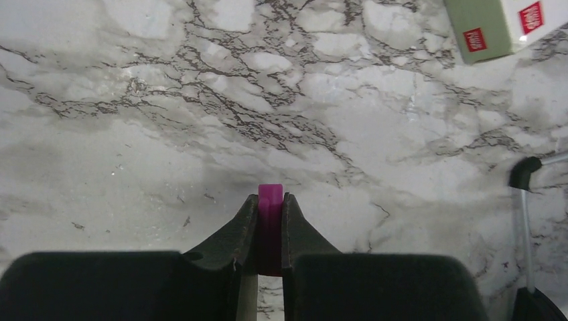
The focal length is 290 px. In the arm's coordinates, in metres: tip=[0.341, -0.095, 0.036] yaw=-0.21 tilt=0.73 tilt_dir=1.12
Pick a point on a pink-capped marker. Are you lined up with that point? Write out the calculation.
Pink-capped marker: pixel (270, 190)
Going straight down, the gripper lands at: (265, 190)
Gap right in the picture ≈ -0.005 m
Gap up in the picture ≈ 0.011 m
Picture right, in the arm's axes = (cos(yaw), sin(yaw)) = (cos(-0.21), sin(-0.21)) = (0.978, -0.208)
Picture up, in the arm's axes = (-sin(yaw), cos(yaw)) = (0.208, 0.978)
Move = gap right × picture right + gap up × picture up = -0.005 × (0.978, -0.208) + 0.011 × (0.208, 0.978) = (-0.003, 0.012) m
New position = tip + move = (0.341, -0.095) + (-0.003, 0.012) = (0.338, -0.083) m
Length of the move = √((-0.003)² + 0.012²) = 0.012 m
Lined up (within 0.02 m)? 0.012 < 0.02, so yes
